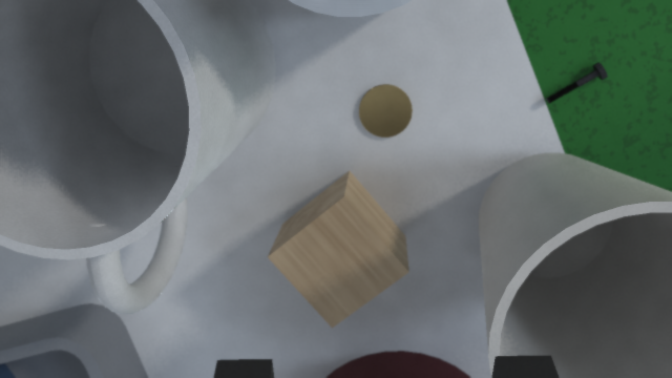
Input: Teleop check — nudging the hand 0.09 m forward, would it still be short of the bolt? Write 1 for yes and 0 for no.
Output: 1
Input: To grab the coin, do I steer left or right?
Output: Right.
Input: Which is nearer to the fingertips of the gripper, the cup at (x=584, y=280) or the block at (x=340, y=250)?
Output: The block.
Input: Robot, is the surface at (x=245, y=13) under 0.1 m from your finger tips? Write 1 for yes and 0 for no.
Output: 0
